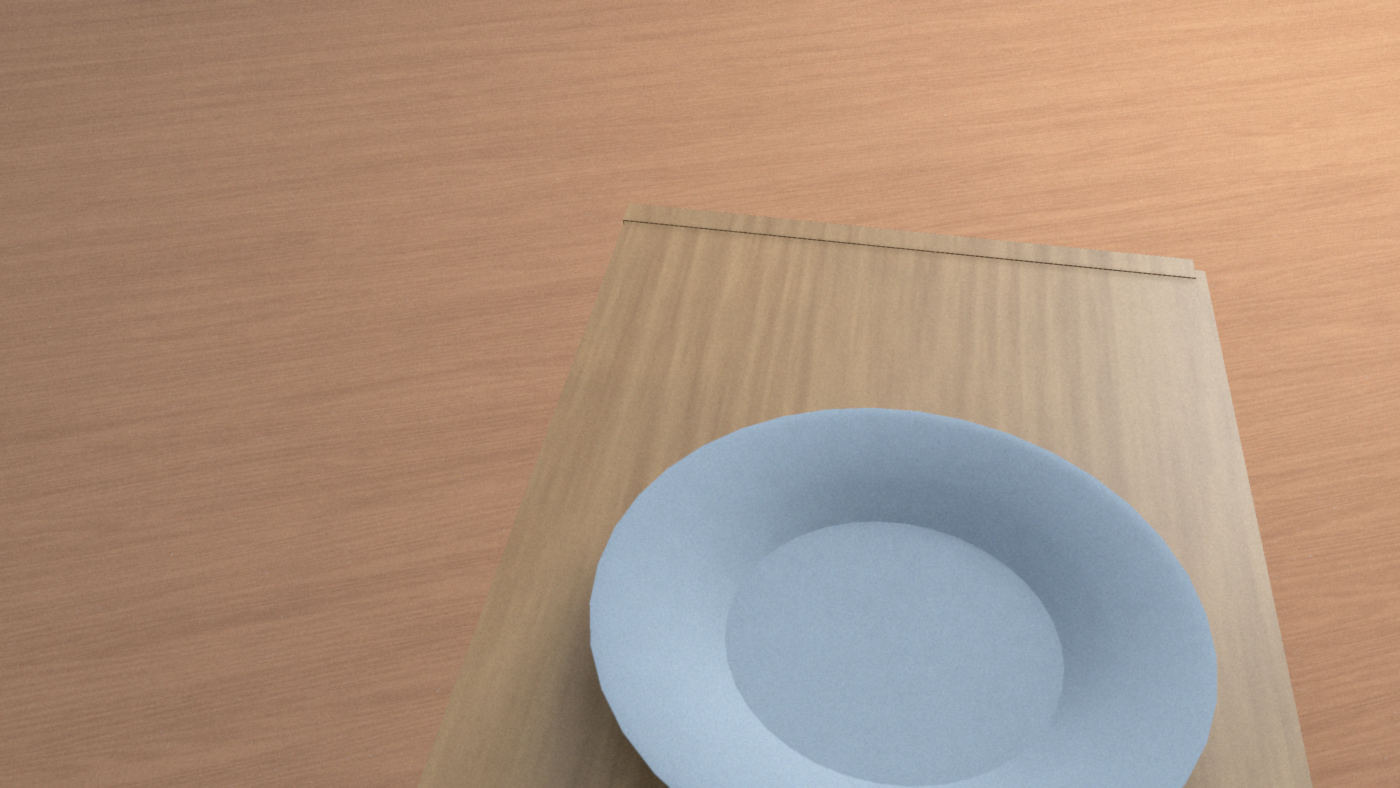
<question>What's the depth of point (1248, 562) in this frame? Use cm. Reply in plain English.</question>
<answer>Around 35.9 cm.</answer>
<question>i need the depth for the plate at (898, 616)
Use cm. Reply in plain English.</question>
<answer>The depth is 33.8 cm.</answer>
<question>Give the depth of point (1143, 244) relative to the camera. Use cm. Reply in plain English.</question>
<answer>Roughly 136.7 cm.</answer>
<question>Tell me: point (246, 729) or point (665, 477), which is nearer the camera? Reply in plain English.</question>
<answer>Pretty sure it's point (665, 477).</answer>
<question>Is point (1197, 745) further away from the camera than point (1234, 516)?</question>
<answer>No</answer>
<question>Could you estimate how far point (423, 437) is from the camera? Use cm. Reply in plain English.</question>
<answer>113.3 cm from the camera.</answer>
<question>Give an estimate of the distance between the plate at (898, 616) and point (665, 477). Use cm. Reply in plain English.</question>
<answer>Somewhere around 6.9 cm.</answer>
